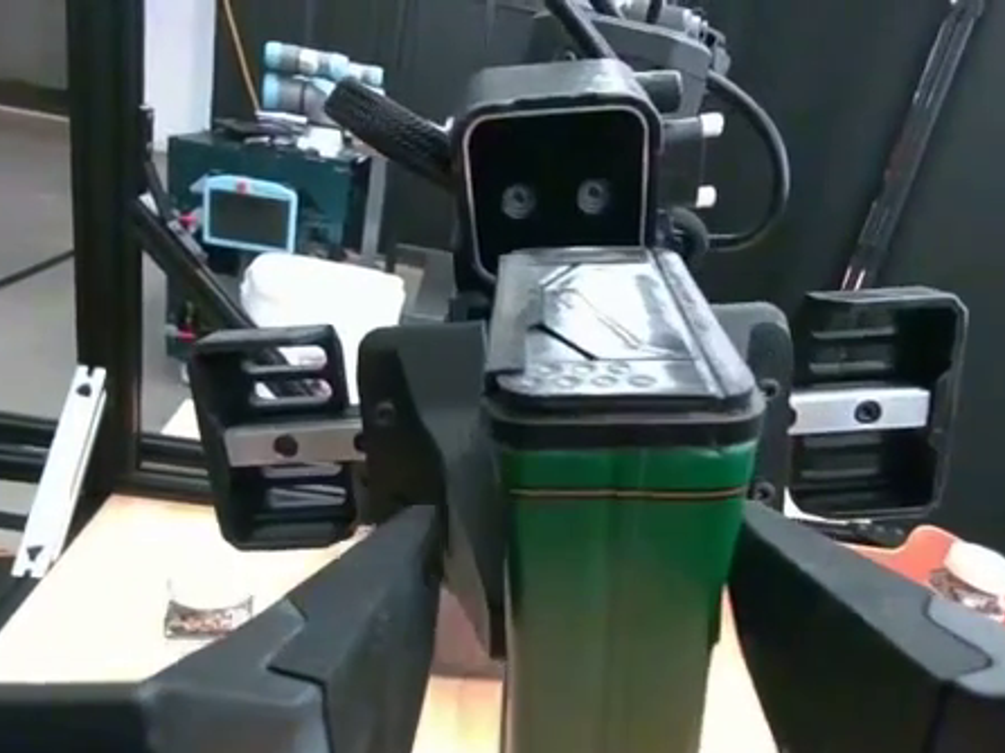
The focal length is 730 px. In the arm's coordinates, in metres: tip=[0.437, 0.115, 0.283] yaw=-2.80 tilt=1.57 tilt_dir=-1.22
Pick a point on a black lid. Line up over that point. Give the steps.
Black lid: at (620, 339)
Going straight down, the gripper lands at: (578, 533)
Offset right in the picture ~ -0.001 m
Offset up in the picture ~ -0.005 m (as if seen from straight overhead; perspective puts the point's pixel above the landing spot)
Picture right, in the arm's axes = (cos(yaw), sin(yaw)) = (cos(-2.80), sin(-2.80)) = (-0.942, -0.335)
Picture up, in the arm's axes = (-sin(yaw), cos(yaw)) = (0.335, -0.942)
Move = offset right * picture right + offset up * picture up = -0.001 * (-0.942, -0.335) + (-0.005) * (0.335, -0.942) = (-0.001, 0.005) m
New position = tip + move = (0.437, 0.115) + (-0.001, 0.005) = (0.436, 0.120) m
Distance to move = sqrt((-0.001)**2 + 0.005**2) = 0.005 m
Lined up already (within 0.02 m)? 0.005 < 0.02, so yes
